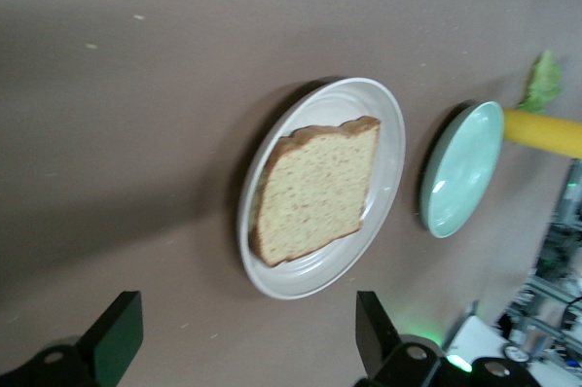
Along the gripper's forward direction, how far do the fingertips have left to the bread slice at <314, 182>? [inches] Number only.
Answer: 5.5
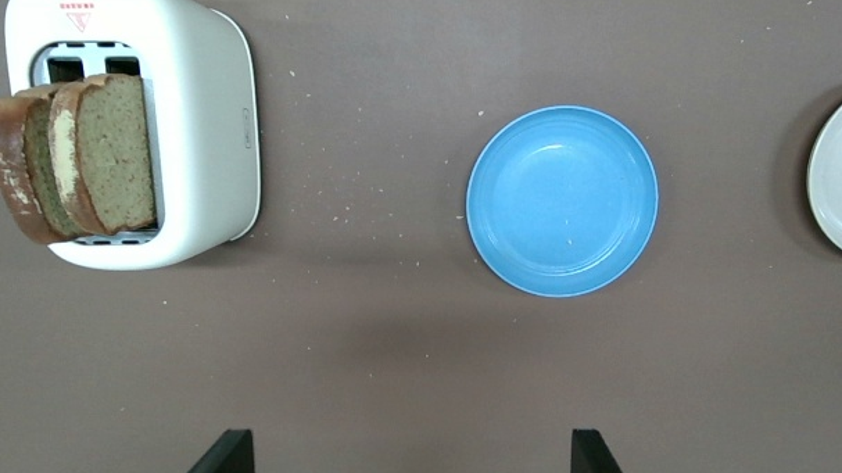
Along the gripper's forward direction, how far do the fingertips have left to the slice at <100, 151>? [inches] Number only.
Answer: 7.6
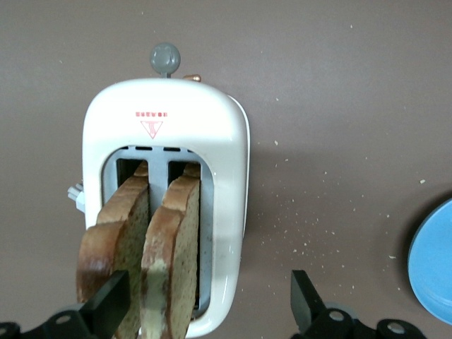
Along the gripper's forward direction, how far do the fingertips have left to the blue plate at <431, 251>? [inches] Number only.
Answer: 7.6
